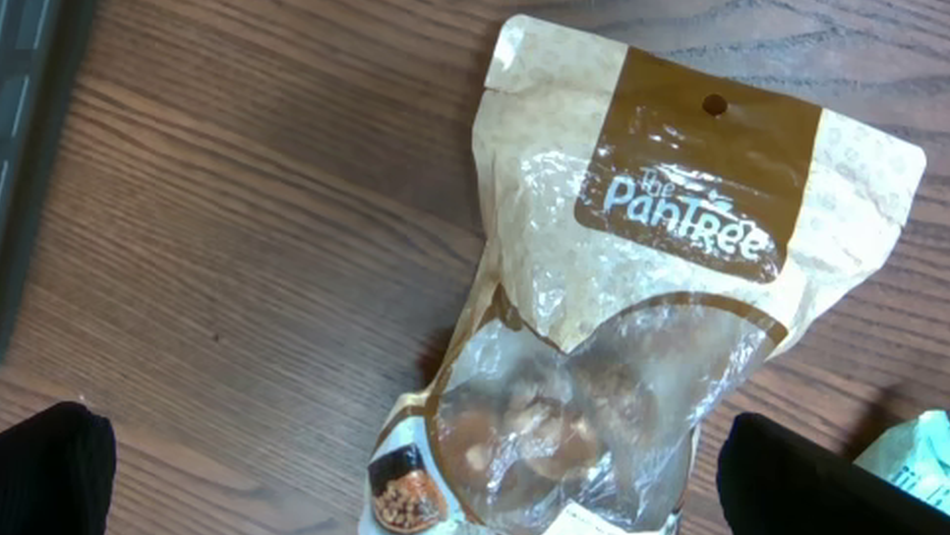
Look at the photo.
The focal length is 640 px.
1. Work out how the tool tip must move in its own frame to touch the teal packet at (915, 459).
Right by 7.1 inches; down by 4.1 inches; forward by 3.7 inches.
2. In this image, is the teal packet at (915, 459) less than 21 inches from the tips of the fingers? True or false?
True.
